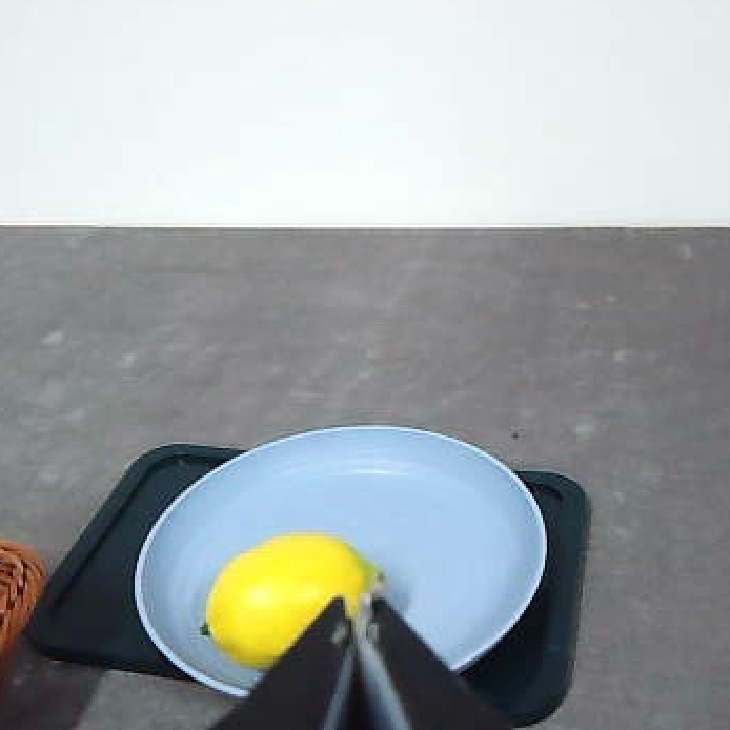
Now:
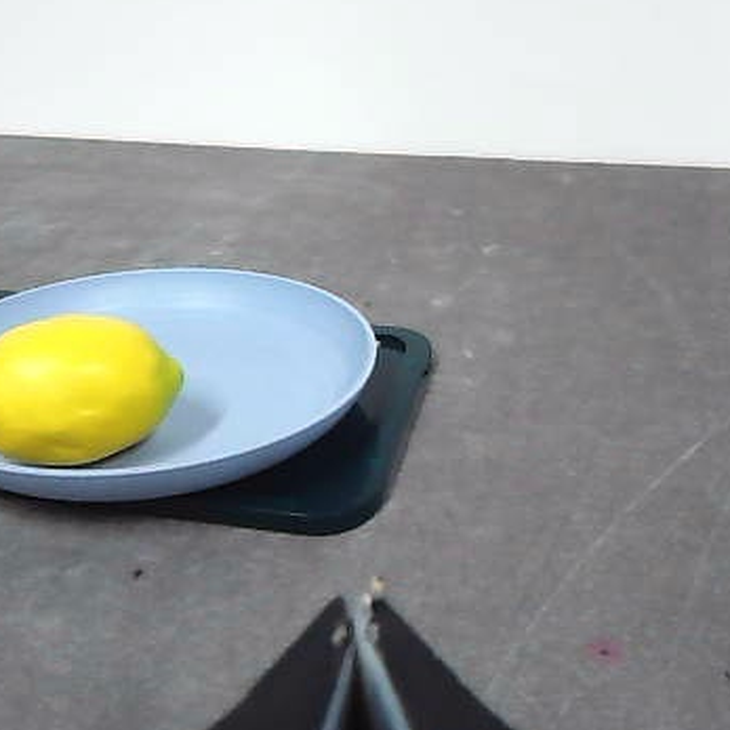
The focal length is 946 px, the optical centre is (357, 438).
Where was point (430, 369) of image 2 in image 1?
[586, 520]
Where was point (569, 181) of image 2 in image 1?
[689, 256]
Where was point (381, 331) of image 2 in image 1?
[537, 480]
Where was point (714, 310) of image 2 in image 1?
out of view
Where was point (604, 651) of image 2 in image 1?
out of view
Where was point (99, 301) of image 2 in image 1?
[282, 466]
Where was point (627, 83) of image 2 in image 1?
out of view
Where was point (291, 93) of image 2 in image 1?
[409, 177]
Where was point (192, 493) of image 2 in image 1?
hidden
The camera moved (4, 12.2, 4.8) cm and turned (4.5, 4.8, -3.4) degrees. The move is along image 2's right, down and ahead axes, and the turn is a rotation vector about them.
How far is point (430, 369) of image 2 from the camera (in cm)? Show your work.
Match in image 1: (586, 520)
Lens distortion: small
Without the rotation = (586, 520) rotated by (-4.5, -4.8, 3.4) degrees = (498, 605)
Parallax in y = 605 - 369 = 236 px
Pixels from centre = 605 - 438 = 167 px
Depth = (focal length * move down - pixels from centre * move ahead) / parallax = (946 * 12.2 - 167 * 4.8) / 236 = (11541.2 - 801.6) / 236 = 10739.6 / 236 = 45.5 cm
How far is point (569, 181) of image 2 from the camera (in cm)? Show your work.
Match in image 1: (689, 256)
Lens distortion: small
Without the rotation = (689, 256) rotated by (-4.5, -4.8, 3.4) degrees = (607, 353)
Parallax in y = 353 - 181 = 172 px
Pixels from centre = 353 - 438 = -85 px
Depth = (focal length * move down - pixels from centre * move ahead) / parallax = (946 * 12.2 - (-85) * 4.8) / 172 = (11541.2 - (-408)) / 172 = 11949.2 / 172 = 69.5 cm
